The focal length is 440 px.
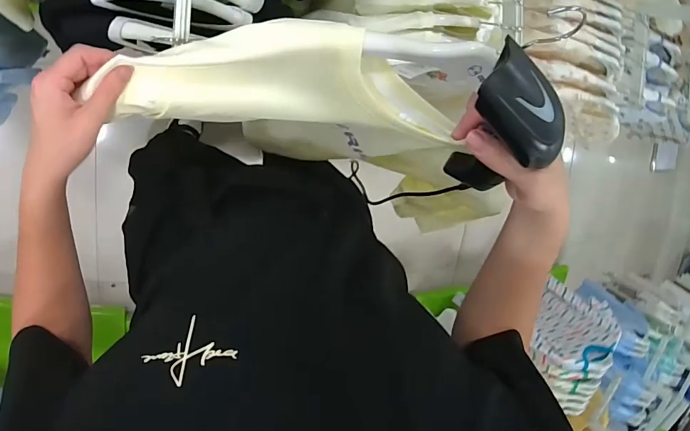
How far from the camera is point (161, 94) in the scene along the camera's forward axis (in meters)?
0.383

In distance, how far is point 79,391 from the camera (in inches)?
15.42

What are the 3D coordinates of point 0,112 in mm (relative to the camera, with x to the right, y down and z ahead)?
(-519, -143, 504)

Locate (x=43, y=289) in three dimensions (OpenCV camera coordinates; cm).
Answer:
(-29.4, 8.8, 36.3)

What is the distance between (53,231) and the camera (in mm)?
359

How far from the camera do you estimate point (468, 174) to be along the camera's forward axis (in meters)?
0.443

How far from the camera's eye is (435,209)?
0.588 metres

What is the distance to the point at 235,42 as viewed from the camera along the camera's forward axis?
33.0 centimetres

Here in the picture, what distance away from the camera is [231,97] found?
1.263 ft

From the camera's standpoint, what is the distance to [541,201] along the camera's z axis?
0.359m

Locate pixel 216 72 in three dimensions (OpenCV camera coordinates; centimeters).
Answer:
(-10.9, -12.4, 35.4)

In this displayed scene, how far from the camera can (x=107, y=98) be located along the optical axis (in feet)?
1.141

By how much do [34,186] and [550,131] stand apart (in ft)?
1.464
